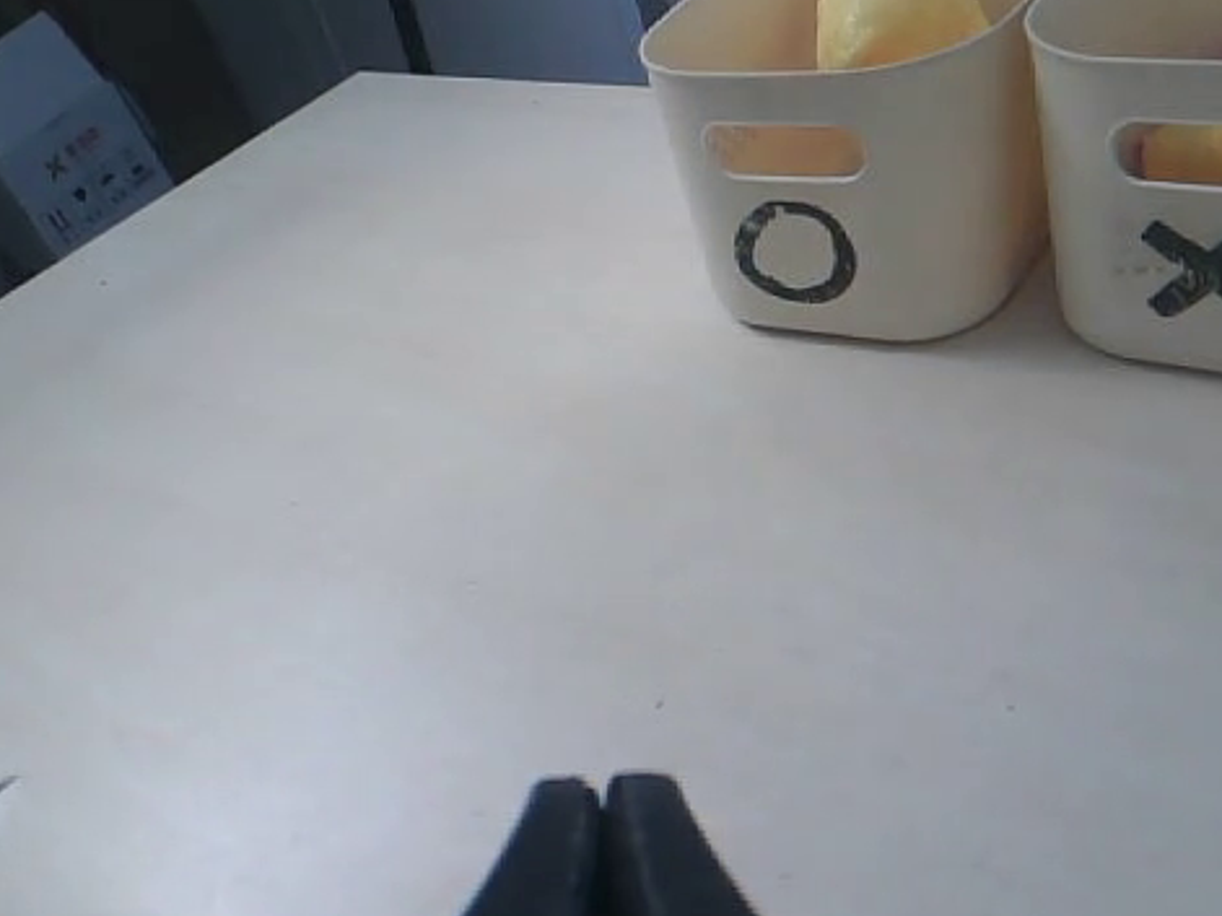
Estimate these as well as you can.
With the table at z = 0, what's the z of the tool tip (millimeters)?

Roughly 257 mm

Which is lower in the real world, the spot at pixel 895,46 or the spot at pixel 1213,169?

The spot at pixel 1213,169

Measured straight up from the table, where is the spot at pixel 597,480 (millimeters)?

Roughly 0 mm

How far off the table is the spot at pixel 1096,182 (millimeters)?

Roughly 90 mm

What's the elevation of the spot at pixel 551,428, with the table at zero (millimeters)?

Roughly 0 mm

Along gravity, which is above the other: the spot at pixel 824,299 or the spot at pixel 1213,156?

The spot at pixel 1213,156

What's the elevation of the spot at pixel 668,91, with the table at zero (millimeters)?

Roughly 134 mm

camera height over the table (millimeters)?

Roughly 355 mm

